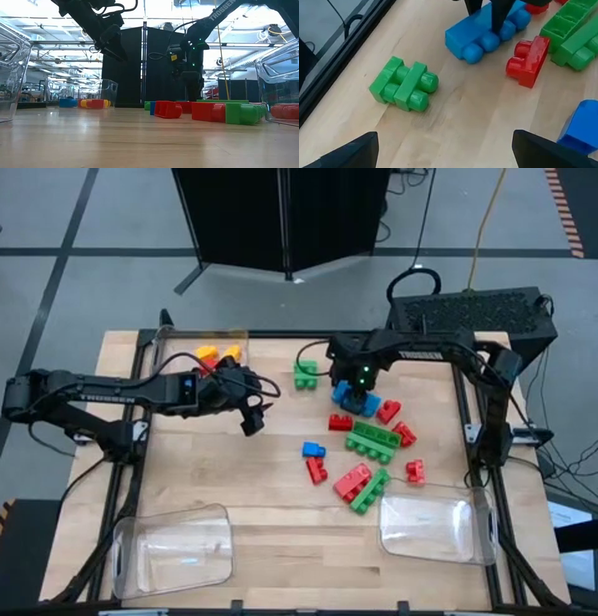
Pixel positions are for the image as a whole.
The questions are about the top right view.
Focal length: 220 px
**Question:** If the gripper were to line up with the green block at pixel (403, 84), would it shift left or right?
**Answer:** left

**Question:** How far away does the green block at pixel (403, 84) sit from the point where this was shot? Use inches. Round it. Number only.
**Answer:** 11

